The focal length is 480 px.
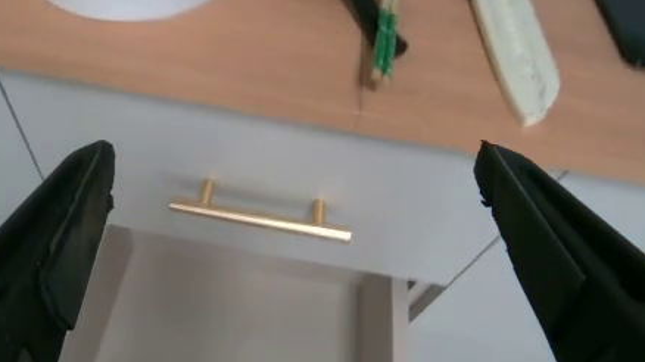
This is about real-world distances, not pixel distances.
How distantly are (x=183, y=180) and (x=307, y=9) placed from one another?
0.15 metres

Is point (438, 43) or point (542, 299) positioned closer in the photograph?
point (542, 299)

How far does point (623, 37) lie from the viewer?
1.322 feet

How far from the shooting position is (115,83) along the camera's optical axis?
0.868 feet

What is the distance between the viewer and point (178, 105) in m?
0.28

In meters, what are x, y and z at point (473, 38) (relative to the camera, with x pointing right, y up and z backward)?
(0.108, 0.104, -0.361)

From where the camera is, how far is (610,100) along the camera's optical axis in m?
0.35

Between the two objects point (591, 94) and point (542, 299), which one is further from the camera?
point (591, 94)

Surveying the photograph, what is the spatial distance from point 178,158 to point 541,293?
0.26m

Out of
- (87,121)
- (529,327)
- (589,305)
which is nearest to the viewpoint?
(589,305)

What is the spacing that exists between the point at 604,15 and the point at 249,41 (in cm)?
31.4

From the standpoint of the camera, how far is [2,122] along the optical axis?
0.31 meters

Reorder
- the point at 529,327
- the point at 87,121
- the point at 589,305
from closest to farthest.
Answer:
1. the point at 589,305
2. the point at 87,121
3. the point at 529,327

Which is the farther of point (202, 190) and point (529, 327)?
point (529, 327)

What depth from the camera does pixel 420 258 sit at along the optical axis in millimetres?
403

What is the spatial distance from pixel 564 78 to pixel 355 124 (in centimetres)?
16.9

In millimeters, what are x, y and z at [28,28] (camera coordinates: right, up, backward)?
(-184, 96, -276)

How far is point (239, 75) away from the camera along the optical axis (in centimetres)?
28.7

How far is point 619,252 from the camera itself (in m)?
0.10

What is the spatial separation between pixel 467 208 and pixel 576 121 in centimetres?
8.7

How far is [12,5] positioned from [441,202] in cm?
31.4

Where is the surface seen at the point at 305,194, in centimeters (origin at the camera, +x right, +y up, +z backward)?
(-1.3, -1.0, -34.5)

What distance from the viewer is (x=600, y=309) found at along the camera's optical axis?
0.09 m
